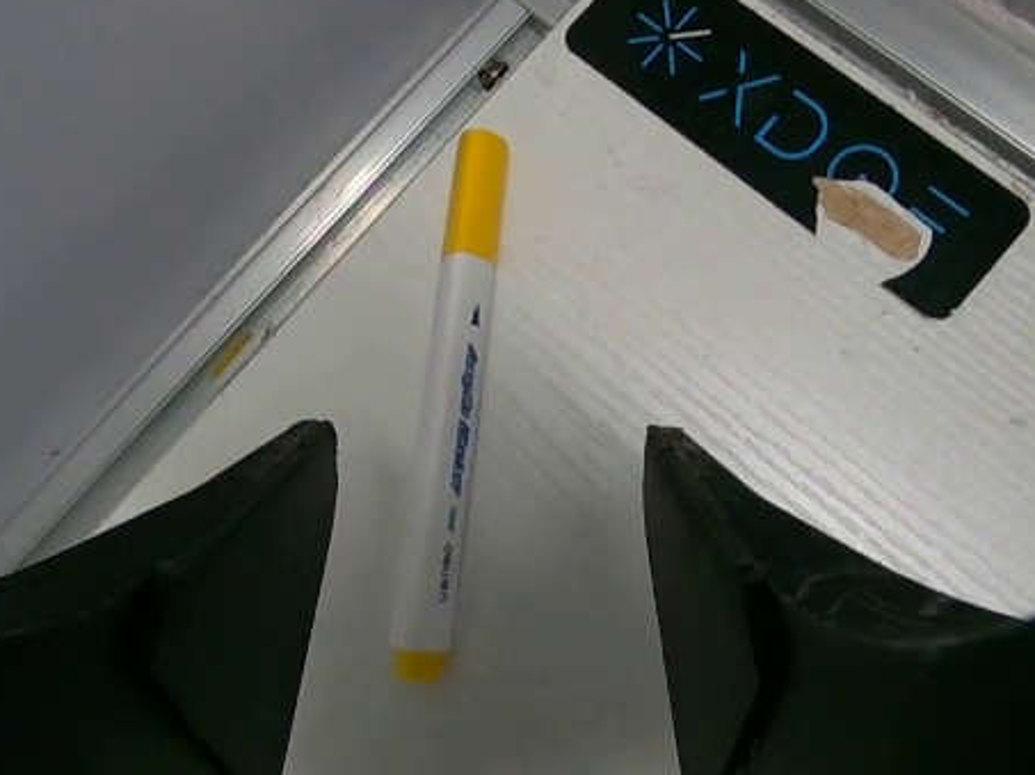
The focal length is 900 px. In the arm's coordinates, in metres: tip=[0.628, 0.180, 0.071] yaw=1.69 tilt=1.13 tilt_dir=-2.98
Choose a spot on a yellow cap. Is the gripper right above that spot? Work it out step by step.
Yellow cap: pixel (476, 204)
Going straight down, the gripper lands at: (518, 476)
Error right in the image ≈ -0.009 m
Error up in the image ≈ 0.061 m
Image right, in the arm's axes = (cos(yaw), sin(yaw)) = (cos(1.69), sin(1.69)) = (-0.119, 0.993)
Image up, in the arm's axes = (-sin(yaw), cos(yaw)) = (-0.993, -0.119)
Move = error right × image right + error up × image up = -0.009 × (-0.119, 0.993) + 0.061 × (-0.993, -0.119) = (-0.060, -0.016) m
New position = tip + move = (0.628, 0.180) + (-0.060, -0.016) = (0.568, 0.164) m
Distance to move = √((-0.060)² + (-0.016)²) = 0.062 m
Lined up (within 0.02 m)? 0.062 ≥ 0.02, so no
